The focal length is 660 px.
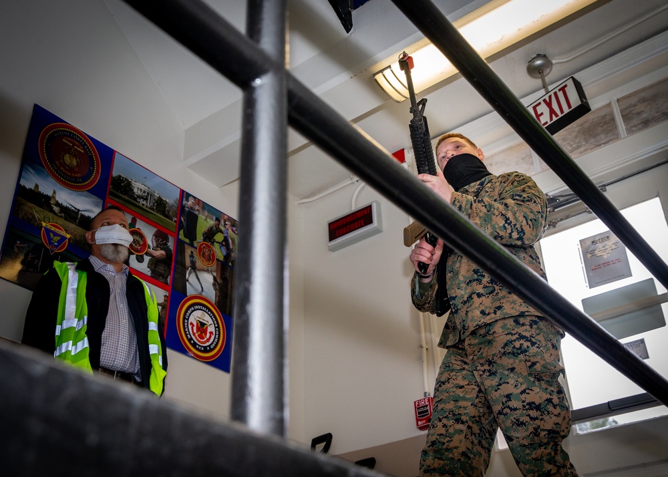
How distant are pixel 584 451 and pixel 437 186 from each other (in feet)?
4.85

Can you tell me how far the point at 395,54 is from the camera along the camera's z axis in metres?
3.01

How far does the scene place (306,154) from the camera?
12.5ft

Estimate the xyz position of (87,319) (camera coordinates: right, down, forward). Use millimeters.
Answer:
(-923, 303, 2455)

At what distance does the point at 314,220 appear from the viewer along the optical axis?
410 cm

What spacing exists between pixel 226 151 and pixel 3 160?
45.6 inches

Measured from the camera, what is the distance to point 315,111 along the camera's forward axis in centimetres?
45

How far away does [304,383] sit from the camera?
3.67m

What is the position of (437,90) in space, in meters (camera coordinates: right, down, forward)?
(0.55, -0.78, 3.45)

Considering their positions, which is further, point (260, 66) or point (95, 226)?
point (95, 226)

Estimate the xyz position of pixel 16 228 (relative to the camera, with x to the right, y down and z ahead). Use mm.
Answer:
(-1247, -38, 2578)

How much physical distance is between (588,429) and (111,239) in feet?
7.09

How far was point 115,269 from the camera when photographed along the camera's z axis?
2.81 meters

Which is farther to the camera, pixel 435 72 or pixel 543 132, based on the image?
pixel 435 72

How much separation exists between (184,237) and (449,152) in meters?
1.65

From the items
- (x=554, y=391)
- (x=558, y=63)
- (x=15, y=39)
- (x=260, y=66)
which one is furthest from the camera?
(x=558, y=63)

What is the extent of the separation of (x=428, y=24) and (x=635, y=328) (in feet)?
7.96

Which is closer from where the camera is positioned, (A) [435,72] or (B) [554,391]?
(B) [554,391]

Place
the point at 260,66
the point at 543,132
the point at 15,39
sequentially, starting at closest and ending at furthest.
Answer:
the point at 260,66 < the point at 543,132 < the point at 15,39

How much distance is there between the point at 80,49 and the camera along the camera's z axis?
120 inches

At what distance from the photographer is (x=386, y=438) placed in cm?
318

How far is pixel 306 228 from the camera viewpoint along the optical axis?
13.5 feet

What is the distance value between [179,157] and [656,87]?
2418mm
